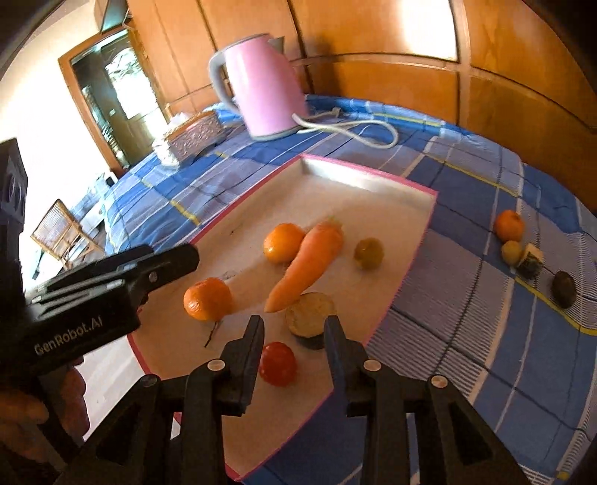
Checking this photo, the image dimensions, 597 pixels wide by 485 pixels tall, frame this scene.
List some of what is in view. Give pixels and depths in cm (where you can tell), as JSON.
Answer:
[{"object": "red tomato", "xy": [277, 363], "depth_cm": 13.7}, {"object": "small green-yellow fruit", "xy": [368, 253], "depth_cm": 18.3}, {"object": "carrot", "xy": [306, 264], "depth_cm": 16.5}, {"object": "greenish fruit", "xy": [511, 251]}, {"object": "dark round fruit", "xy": [563, 288]}, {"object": "pink-rimmed tray", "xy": [421, 229]}]

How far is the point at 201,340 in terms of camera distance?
182 mm

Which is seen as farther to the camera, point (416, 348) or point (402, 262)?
point (402, 262)

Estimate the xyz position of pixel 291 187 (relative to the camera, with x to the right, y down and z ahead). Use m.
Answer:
(-0.002, -0.097, 0.292)

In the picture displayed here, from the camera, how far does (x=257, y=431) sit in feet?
0.424

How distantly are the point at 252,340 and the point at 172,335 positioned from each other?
0.144 m

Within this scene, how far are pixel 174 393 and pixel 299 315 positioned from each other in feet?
0.329

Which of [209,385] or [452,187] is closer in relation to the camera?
[209,385]

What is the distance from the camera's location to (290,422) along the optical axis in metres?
0.130

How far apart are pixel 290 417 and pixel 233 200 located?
0.277 meters

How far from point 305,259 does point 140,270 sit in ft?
0.367

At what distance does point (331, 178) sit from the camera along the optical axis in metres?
0.286

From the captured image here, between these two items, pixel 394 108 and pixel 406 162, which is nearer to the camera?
pixel 406 162

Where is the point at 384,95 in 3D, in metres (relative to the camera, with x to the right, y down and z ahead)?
(0.201, -0.365, 0.382)

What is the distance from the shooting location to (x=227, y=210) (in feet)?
0.803

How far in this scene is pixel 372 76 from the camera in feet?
1.189

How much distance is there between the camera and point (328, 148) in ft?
1.169

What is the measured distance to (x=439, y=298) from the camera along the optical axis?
16.4 centimetres
